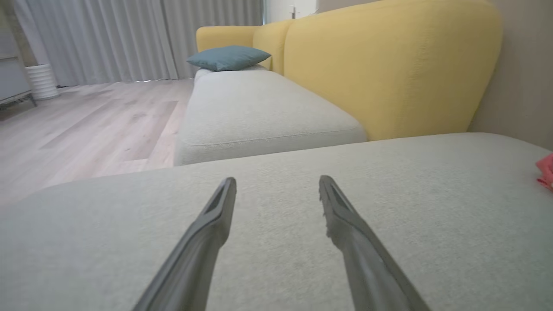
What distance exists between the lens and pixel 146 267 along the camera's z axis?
193 millimetres

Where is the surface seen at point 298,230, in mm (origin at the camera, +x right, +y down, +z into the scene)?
(23, 70, 226)

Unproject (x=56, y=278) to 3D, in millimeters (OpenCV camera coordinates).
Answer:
(-205, 106, 183)

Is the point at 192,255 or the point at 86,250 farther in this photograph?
the point at 86,250

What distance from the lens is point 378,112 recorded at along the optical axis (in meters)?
0.63

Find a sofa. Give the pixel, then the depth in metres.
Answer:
[259,112], 0.628 metres

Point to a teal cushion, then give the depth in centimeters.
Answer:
[229,57], 147.8 centimeters

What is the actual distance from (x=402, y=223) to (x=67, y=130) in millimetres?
2102

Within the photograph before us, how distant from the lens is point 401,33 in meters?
0.53

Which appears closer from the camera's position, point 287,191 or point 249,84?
point 287,191

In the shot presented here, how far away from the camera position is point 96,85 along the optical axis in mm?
2908

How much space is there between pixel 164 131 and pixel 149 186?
4.289 feet

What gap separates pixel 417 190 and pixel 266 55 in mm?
1645

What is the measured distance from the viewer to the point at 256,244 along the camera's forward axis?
8.32 inches

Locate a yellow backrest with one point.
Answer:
(389, 73)

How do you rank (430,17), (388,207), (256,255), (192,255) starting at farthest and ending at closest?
1. (430,17)
2. (388,207)
3. (256,255)
4. (192,255)

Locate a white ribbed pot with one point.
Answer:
(41, 81)

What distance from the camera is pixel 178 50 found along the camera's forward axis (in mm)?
3111

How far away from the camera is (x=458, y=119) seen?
0.61 meters

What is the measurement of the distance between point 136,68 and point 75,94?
91.6 centimetres

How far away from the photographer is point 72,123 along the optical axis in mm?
1611
